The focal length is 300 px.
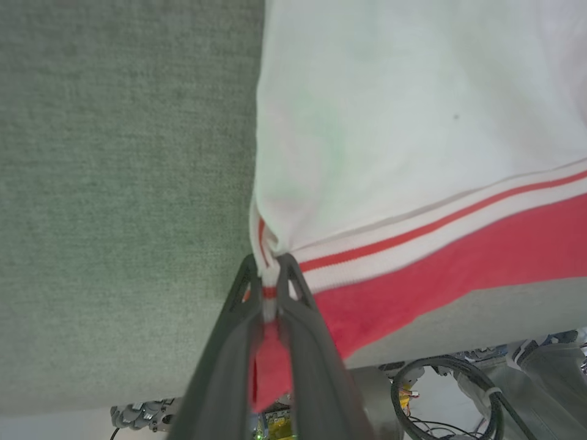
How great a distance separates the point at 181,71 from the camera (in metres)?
0.079

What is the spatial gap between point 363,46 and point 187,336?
0.132m

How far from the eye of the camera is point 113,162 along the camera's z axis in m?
0.086

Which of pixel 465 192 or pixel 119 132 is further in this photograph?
pixel 465 192

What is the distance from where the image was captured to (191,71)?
0.080 metres

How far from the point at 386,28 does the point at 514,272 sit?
144 mm

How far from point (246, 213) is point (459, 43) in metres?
0.085

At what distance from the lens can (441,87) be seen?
9.6 cm

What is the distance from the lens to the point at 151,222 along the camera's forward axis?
9.9 centimetres

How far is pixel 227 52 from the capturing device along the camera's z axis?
8.0 centimetres

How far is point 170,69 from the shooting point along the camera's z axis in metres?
0.078

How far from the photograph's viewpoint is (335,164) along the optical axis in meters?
0.100

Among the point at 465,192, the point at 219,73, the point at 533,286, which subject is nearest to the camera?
the point at 219,73

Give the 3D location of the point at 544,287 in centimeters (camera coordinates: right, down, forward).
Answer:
(15.2, 4.1, 18.7)

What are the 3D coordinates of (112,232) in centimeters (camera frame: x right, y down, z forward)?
(-6.1, 0.4, 9.8)

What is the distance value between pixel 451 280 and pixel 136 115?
148 millimetres

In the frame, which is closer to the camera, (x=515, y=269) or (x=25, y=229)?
(x=25, y=229)

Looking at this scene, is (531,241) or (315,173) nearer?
(315,173)

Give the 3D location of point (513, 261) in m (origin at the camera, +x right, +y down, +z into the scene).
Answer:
(0.111, 0.021, 0.155)

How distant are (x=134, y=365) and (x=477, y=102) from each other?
0.579ft

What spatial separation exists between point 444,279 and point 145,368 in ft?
0.481

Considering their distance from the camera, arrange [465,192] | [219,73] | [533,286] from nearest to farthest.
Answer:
1. [219,73]
2. [465,192]
3. [533,286]

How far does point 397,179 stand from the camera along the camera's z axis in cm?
11.1
